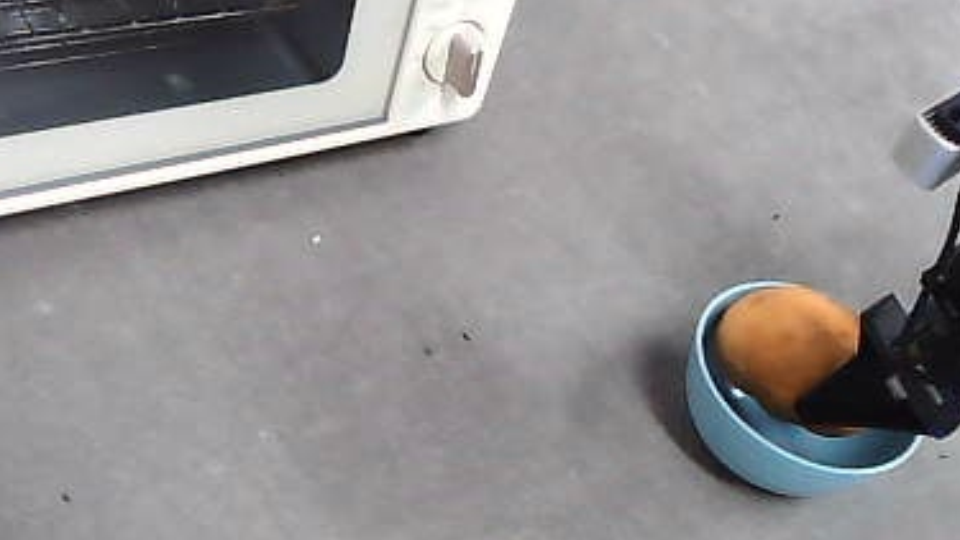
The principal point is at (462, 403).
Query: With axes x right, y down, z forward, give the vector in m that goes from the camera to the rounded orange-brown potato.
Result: (0.155, -0.032, 0.554)
